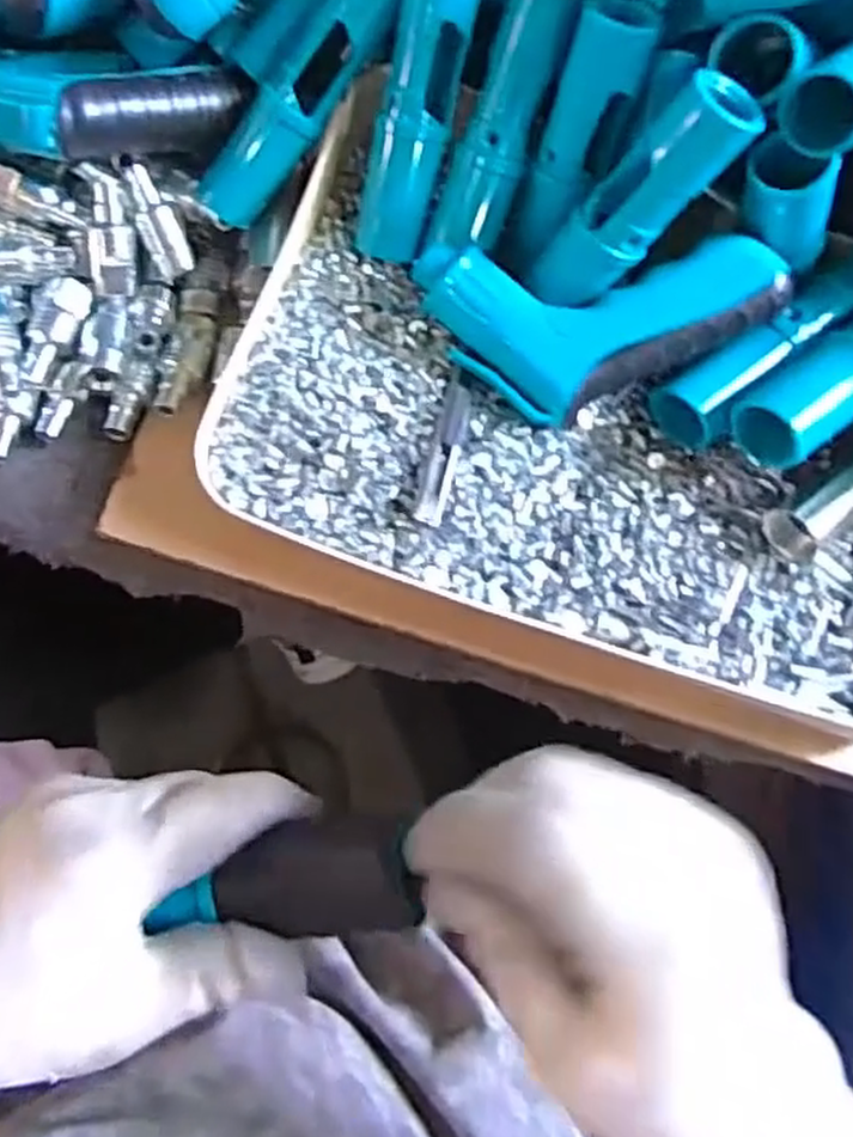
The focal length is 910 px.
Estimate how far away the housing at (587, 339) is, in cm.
36.3
